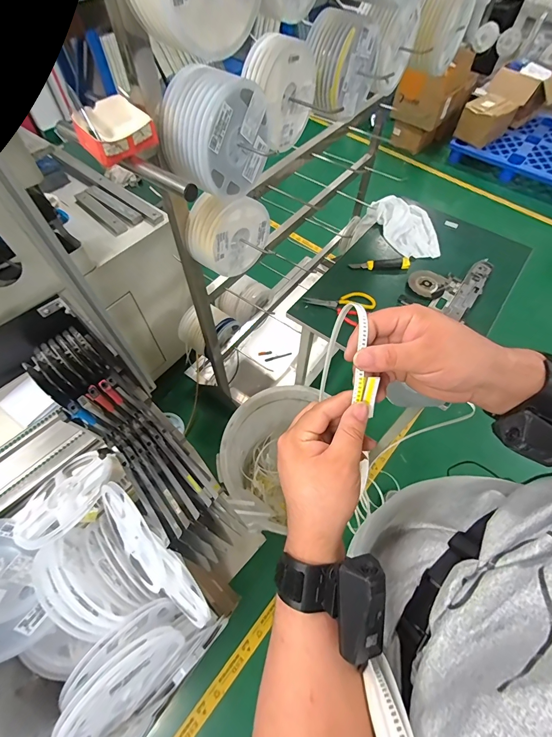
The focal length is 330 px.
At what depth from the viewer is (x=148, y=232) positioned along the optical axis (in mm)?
1051

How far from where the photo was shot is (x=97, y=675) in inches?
17.39

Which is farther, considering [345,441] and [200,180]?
[200,180]

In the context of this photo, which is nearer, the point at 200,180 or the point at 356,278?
the point at 200,180

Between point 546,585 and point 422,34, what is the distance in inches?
53.71

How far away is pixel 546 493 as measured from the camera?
30.1 centimetres

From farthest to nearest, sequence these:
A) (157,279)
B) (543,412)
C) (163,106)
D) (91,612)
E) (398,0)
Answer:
(157,279) → (398,0) → (163,106) → (91,612) → (543,412)

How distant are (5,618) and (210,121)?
2.497ft

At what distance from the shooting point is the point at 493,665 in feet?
0.654

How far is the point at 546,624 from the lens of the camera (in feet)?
0.686

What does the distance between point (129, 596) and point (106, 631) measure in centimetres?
5.2

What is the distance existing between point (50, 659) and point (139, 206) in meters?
1.146

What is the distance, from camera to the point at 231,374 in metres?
1.526

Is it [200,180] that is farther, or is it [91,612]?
[200,180]

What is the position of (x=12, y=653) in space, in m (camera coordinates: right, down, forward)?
(-0.339, 0.367, 0.420)

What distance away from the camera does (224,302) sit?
1249 mm

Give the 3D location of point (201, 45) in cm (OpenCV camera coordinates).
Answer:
(-10.1, -43.2, 43.7)

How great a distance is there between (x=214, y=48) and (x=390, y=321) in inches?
18.23

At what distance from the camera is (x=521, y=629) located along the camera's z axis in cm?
21.8

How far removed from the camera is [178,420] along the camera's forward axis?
1.529m

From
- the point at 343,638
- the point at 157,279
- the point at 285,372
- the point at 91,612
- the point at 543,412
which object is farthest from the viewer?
the point at 285,372

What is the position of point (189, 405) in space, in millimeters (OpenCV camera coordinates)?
(-421, 179, 1593)

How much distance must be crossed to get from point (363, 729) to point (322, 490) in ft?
0.545
